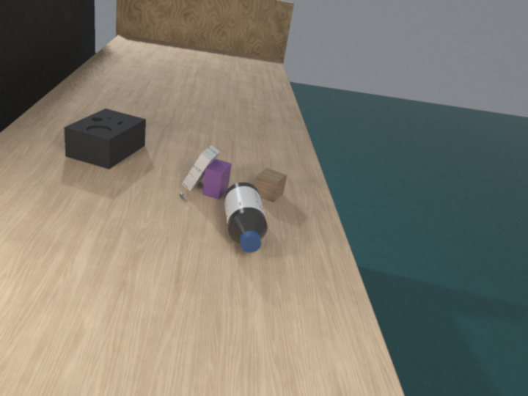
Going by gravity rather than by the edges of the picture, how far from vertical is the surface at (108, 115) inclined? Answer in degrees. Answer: Approximately 90°.
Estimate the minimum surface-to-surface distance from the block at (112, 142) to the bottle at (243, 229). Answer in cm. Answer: Approximately 23.8 cm.
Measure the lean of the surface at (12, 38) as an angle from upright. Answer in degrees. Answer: Approximately 0°.
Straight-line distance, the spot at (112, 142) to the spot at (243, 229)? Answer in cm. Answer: Approximately 33.0 cm.
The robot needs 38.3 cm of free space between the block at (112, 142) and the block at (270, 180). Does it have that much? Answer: Nope.
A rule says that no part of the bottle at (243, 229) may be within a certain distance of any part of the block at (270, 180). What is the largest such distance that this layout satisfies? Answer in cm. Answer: Approximately 5.6 cm.
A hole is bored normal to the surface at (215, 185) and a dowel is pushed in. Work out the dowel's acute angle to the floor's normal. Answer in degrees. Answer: Approximately 90°.
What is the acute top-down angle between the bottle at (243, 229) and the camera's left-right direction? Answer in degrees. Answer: Approximately 82°.
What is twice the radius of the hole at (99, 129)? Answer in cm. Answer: Approximately 4.4 cm.
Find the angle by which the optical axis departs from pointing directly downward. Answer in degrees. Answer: Approximately 61°.
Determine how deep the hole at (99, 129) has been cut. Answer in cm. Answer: Approximately 0.3 cm.
